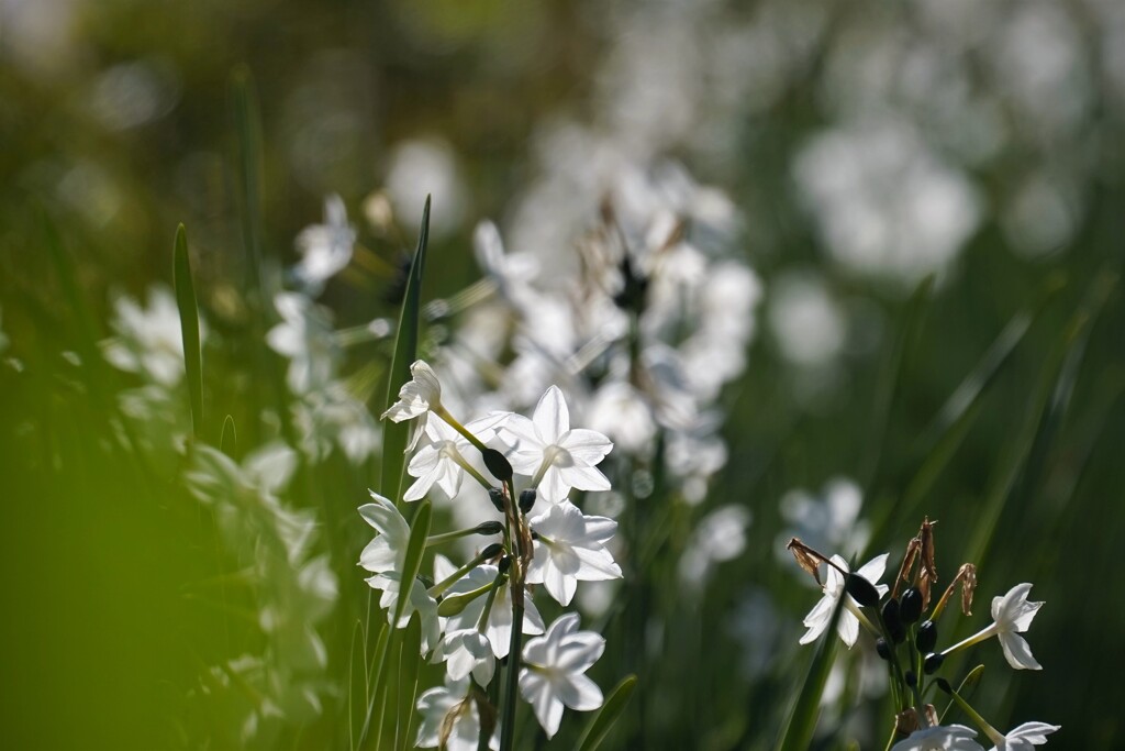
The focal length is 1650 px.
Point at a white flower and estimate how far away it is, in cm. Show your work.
Pixel: (560, 671)
Edges: (547, 737), (575, 613)
Size in the image = √((575 − 547)² + (737 − 613)²) = 127 px
True size ≈ 3.4 cm
Depth = focal length × true size / size in the image = 1650 × 3.4 / 127 = 44.2 cm
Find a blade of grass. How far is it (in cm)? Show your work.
Pixel: (404, 367)
Edges: (386, 496), (426, 196)
Size in the image = √((426 − 386)² + (496 − 196)²) = 303 px
True size ≈ 8.2 cm
Depth = focal length × true size / size in the image = 1650 × 8.2 / 303 = 44.7 cm
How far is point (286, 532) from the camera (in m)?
0.463
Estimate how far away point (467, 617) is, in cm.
42.6
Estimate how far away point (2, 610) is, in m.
0.334
